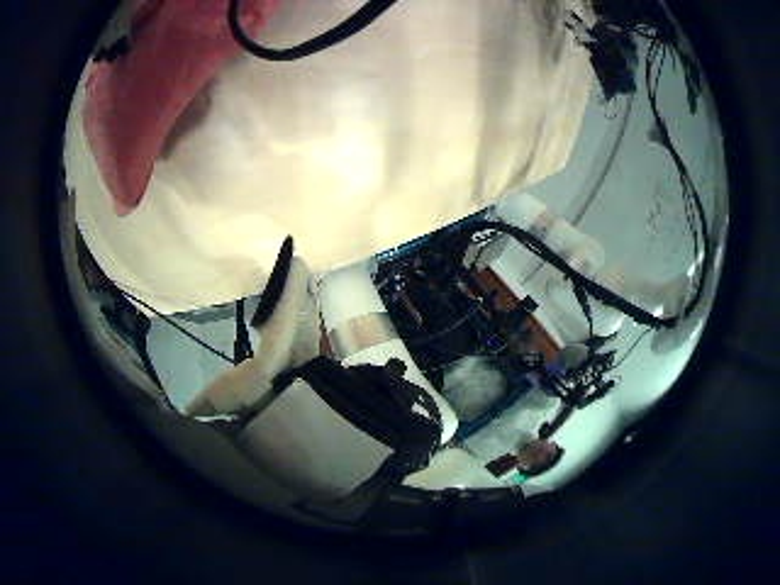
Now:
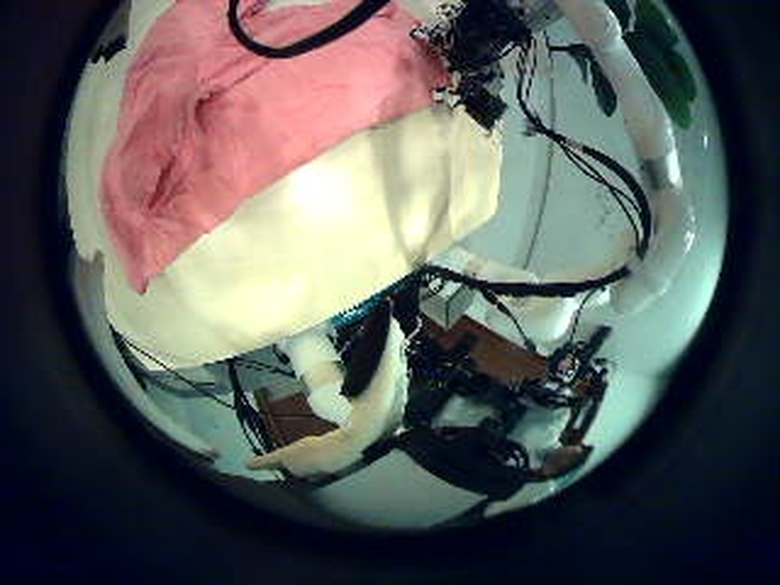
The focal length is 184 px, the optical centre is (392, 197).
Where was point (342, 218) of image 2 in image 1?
[434, 108]
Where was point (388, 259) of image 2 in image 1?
[467, 188]
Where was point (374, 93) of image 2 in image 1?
out of view
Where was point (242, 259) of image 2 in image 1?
[261, 154]
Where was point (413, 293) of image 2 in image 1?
[464, 235]
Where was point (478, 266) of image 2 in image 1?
[551, 222]
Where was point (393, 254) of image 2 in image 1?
[473, 183]
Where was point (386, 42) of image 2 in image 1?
out of view
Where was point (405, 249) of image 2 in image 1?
[486, 180]
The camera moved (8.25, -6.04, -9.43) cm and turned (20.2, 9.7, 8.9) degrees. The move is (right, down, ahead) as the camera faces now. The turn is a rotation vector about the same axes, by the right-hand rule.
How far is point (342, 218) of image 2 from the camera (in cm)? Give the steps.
Match in image 1: (434, 108)
Lens distortion: small
Without the rotation = (434, 108) rotated by (-20.2, -9.7, -8.9) degrees = (392, 177)
Disparity in x = 392 - 342 = 50 px
Pixels from centre = 392 - 392 = 0 px
Depth = (focal length * move right - pixels from centre * move ahead) / disparity = (184 * 8.25 - 0 * (-9.43)) / 50 = (1518 - 0) / 50 = 1518 / 50 = 30.4 cm
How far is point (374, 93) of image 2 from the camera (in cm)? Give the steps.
Match in image 1: out of view, so can't triangulate
Depth: about 26.7 cm
